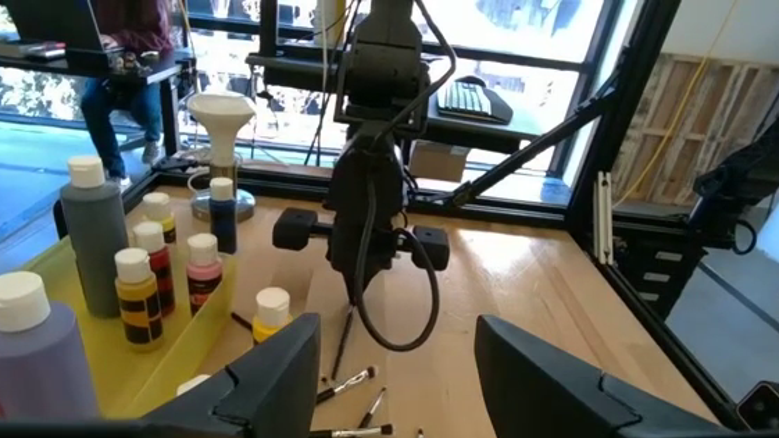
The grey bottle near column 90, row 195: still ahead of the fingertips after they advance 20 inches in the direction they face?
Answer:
nope
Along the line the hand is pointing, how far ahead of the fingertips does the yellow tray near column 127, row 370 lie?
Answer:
I'd say 9.9 inches.
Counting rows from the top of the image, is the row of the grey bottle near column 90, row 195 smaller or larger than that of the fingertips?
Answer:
The row number is smaller for the grey bottle near column 90, row 195.
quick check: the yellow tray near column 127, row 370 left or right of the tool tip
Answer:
The yellow tray near column 127, row 370? left.
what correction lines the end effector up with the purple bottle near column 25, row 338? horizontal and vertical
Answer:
I'd say 7.5 inches to the left and 2.8 inches down.
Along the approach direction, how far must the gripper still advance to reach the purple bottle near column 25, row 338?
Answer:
4.5 inches ahead.
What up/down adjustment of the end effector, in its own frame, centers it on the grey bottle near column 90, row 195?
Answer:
In the gripper frame, the vertical correction needed to align with the grey bottle near column 90, row 195 is 1.2 inches down.
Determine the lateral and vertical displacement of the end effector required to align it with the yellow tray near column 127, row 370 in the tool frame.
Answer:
The in-plane displacement from the gripper axis to the yellow tray near column 127, row 370 amounts to 8.7 inches to the left and 7.2 inches down.
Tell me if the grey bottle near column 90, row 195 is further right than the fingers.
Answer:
nope
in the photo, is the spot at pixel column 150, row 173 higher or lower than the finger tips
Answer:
In the photo, the spot at pixel column 150, row 173 appears higher than the finger tips.
